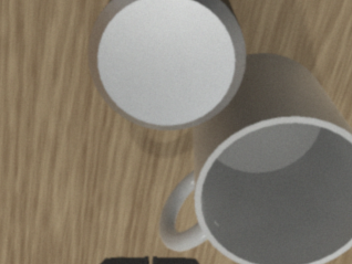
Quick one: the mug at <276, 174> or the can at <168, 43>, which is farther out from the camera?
The more distant is the mug.

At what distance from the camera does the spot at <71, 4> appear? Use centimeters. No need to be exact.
Close to 28 cm.

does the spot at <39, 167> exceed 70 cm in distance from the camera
no

